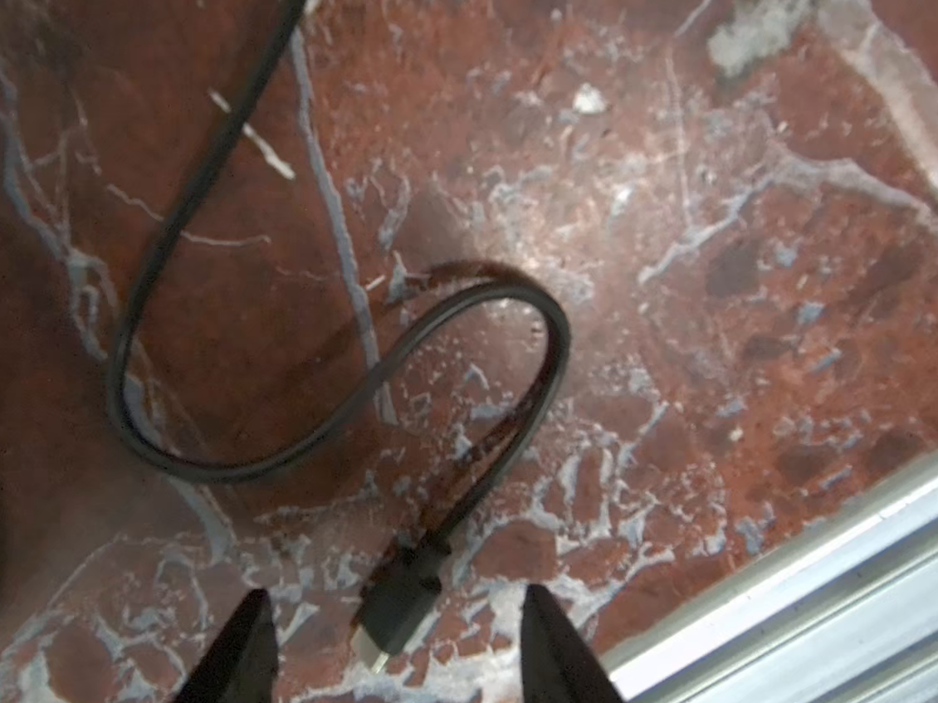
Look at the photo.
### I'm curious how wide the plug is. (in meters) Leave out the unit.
0.012

